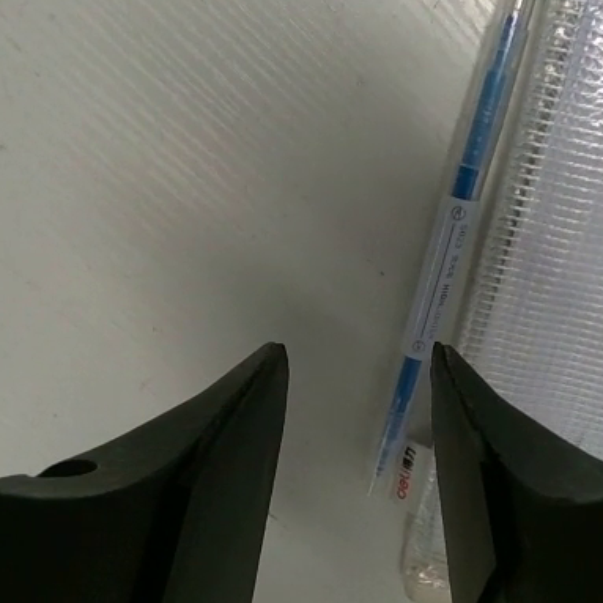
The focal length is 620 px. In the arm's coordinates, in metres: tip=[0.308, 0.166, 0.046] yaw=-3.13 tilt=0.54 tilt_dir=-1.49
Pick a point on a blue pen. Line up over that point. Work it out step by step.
Blue pen: pixel (449, 249)
Going straight down, the gripper lands at: (368, 308)
Error right in the picture: about 0.022 m
Error up in the picture: about 0.020 m
Picture right, in the arm's axes = (cos(yaw), sin(yaw)) = (cos(-3.13), sin(-3.13)) = (-1.000, -0.012)
Picture up, in the arm's axes = (-sin(yaw), cos(yaw)) = (0.012, -1.000)
Move = error right * picture right + error up * picture up = 0.022 * (-1.000, -0.012) + 0.020 * (0.012, -1.000) = (-0.022, -0.020) m
Target = tip + move = (0.308, 0.166) + (-0.022, -0.020) = (0.286, 0.146) m
Length of the move = sqrt((-0.022)^2 + (-0.020)^2) = 0.030 m
Lined up already (within 0.02 m)? 0.030 >= 0.02, so no
